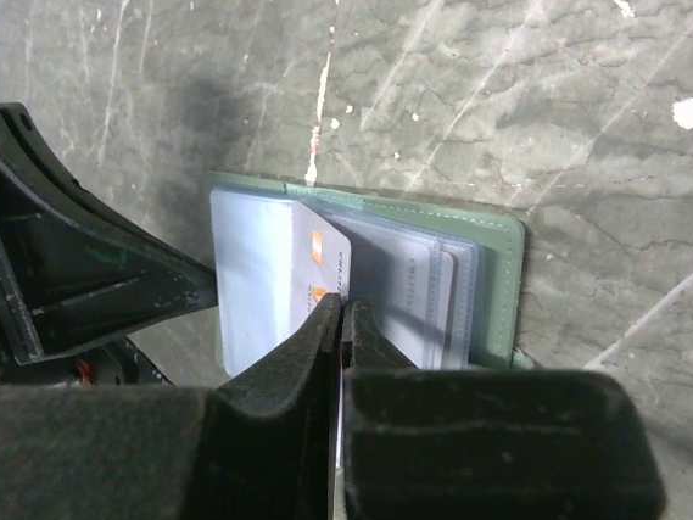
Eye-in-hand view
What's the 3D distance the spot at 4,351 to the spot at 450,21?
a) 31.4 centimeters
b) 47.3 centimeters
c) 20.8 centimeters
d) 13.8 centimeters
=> c) 20.8 centimeters
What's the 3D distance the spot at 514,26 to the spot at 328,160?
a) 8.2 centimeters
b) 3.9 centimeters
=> a) 8.2 centimeters
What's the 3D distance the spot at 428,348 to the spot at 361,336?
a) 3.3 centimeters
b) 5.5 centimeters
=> b) 5.5 centimeters
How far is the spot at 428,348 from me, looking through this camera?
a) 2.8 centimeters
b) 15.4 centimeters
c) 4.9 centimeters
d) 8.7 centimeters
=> b) 15.4 centimeters
